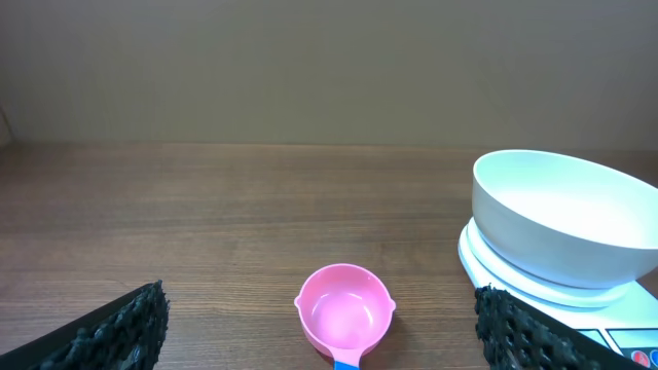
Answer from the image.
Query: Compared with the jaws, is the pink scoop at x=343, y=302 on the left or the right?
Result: Right.
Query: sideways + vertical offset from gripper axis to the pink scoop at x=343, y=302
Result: Right: 1cm, then down: 16cm.
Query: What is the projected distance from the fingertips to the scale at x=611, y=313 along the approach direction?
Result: 13cm.
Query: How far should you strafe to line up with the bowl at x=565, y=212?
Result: Right: 26cm.
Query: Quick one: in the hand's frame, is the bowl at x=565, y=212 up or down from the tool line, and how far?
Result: Down: 11cm.
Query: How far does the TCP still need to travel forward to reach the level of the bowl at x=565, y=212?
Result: 24cm.
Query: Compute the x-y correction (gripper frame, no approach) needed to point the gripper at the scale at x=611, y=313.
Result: Right: 24cm, then down: 15cm.
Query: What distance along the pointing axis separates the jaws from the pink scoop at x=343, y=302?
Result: 15cm.
